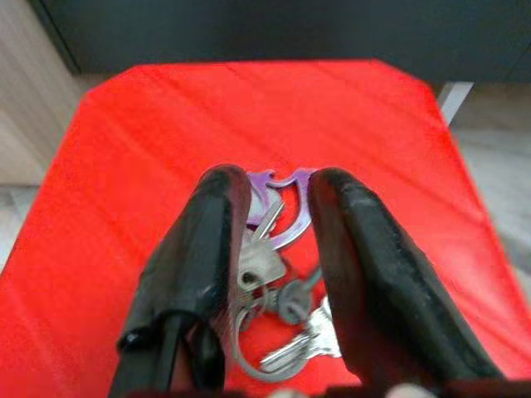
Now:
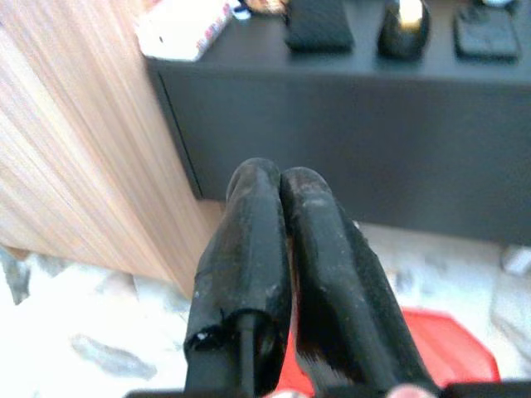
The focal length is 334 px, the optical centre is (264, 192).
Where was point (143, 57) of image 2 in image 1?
out of view
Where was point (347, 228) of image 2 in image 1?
on the gripper
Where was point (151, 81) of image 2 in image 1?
out of view
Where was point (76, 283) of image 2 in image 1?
out of view
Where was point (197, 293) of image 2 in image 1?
on the gripper
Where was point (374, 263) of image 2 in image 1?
on the gripper
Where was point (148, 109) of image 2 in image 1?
out of view
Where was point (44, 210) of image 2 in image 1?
out of view
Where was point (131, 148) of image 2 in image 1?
out of view
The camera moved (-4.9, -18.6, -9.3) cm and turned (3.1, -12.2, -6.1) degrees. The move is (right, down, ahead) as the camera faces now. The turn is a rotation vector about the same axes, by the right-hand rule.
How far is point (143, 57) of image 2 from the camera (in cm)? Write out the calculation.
Match in image 1: out of view, so can't triangulate
Depth ≈ 54.3 cm
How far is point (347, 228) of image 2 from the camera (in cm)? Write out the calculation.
Match in image 1: it moves with the camera, so can't triangulate
Depth ≈ 6.5 cm
